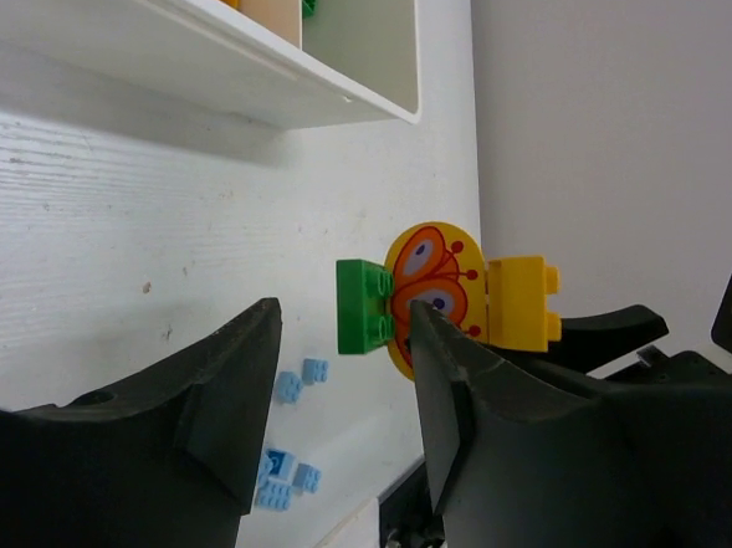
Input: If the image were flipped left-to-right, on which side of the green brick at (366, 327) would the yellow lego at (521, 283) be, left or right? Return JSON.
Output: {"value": "left"}
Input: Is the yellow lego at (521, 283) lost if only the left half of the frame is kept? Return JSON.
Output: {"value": "yes"}
